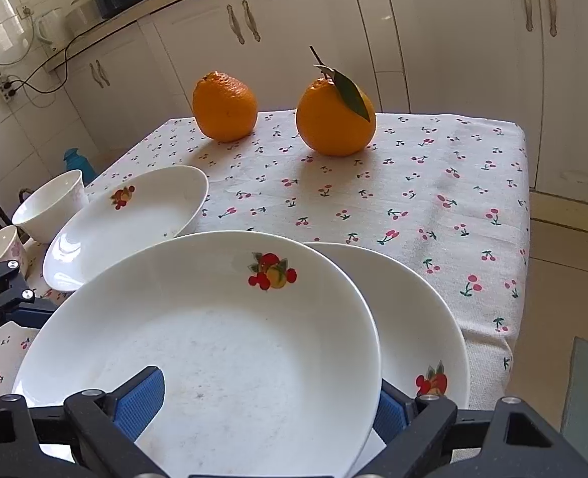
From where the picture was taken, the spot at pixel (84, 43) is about 1.309 m away.
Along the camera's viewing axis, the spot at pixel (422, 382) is 0.167 m out.
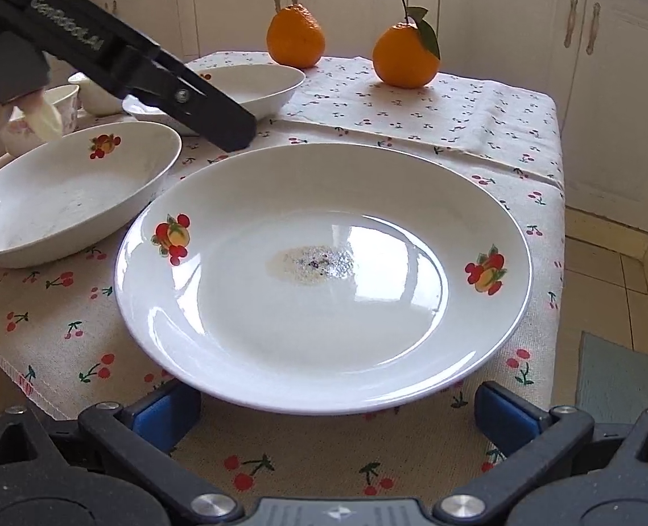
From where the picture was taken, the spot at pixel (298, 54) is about 0.525 m away.
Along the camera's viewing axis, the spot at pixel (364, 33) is 1.085 m out.
